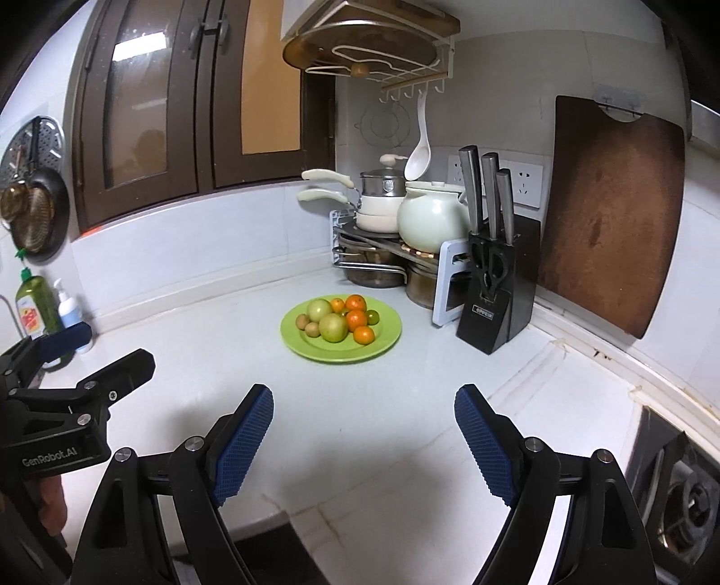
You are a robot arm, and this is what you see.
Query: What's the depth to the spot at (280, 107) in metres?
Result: approx. 0.597m
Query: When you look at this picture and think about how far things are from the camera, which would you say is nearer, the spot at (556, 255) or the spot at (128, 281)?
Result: the spot at (556, 255)
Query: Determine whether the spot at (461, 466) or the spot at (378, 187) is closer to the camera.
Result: the spot at (461, 466)
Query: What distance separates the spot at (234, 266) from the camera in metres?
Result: approx. 0.658m
